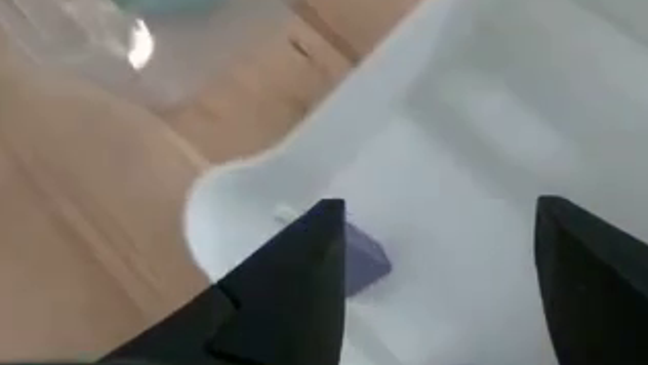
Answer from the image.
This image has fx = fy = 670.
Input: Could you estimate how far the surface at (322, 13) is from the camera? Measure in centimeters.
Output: Maybe 33.3 cm.
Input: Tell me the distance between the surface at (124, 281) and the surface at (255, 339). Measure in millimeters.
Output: Approximately 275 mm.
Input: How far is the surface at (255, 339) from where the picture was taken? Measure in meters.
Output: It's 0.066 m away.
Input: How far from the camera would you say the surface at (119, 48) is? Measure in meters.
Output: 0.277 m, roughly.
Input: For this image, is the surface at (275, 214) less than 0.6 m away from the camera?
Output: yes
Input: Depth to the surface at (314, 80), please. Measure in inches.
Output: The depth is 12.8 in.
